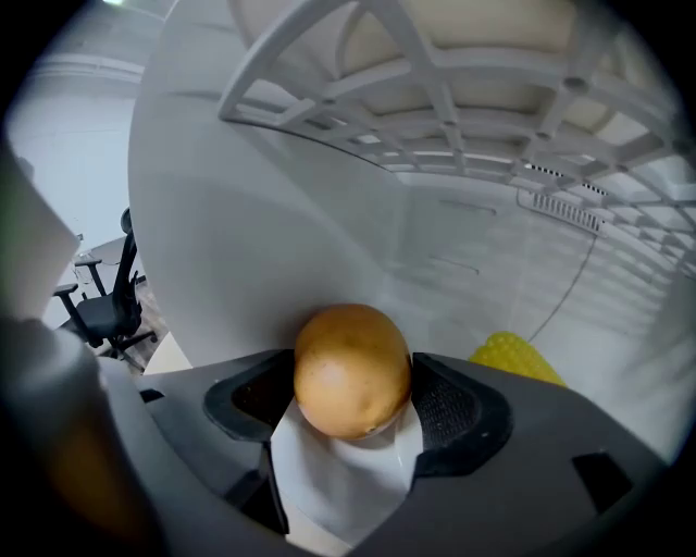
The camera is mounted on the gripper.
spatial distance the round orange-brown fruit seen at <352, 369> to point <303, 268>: 0.065 m
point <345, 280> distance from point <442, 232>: 0.108 m
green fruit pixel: not found
